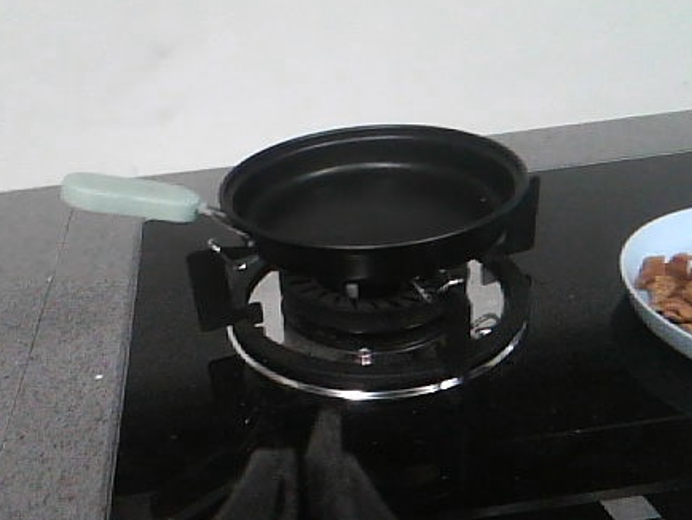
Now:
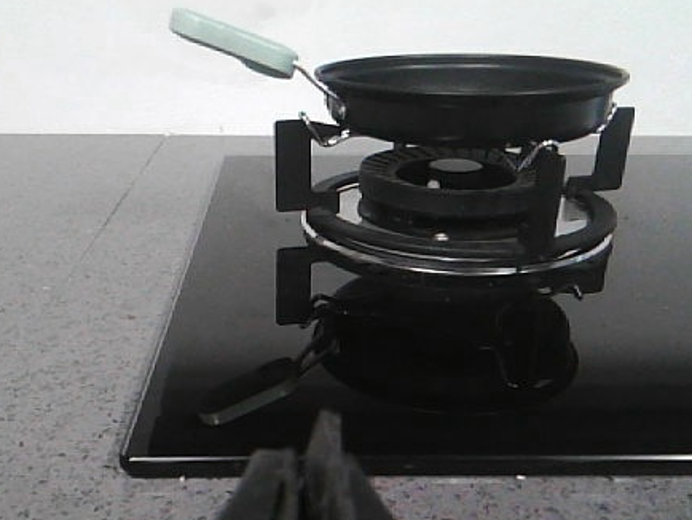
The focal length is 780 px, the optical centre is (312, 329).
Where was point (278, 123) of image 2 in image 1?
[190, 258]
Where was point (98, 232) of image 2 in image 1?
[25, 363]
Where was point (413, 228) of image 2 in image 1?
[338, 341]
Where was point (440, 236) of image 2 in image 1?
[364, 353]
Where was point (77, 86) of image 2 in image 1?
out of view
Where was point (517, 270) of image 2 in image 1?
[438, 387]
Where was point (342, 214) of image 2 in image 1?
[266, 323]
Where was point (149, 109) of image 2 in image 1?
[57, 161]
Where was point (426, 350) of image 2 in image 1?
hidden
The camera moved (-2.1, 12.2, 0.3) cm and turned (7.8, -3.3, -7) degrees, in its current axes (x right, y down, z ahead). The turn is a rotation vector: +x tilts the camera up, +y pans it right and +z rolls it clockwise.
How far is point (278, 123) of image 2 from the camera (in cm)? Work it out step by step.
In image 1: (190, 258)
Lens distortion: small
Corrected for the turn = (190, 258) rotated by (-7.8, 3.3, 7) degrees = (239, 353)
Shift in y = 353 - 123 = 230 px
Pixels from centre = 353 - 329 = 24 px
Depth = (focal length * move down - pixels from centre * move ahead) / shift = (780 * 12.2 - 24 * 0.3) / 230 = (9516 - 7.2) / 230 = 9508.8 / 230 = 41.3 cm
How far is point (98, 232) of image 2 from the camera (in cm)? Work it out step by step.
In image 1: (25, 363)
Lens distortion: small
Corrected for the turn = (25, 363) rotated by (-7.8, 3.3, 7) degrees = (63, 436)
Shift in y = 436 - 232 = 204 px
Pixels from centre = 436 - 329 = 107 px
Depth = (focal length * move down - pixels from centre * move ahead) / shift = (780 * 12.2 - 107 * 0.3) / 204 = (9516 - 32.1) / 204 = 9483.9 / 204 = 46.5 cm
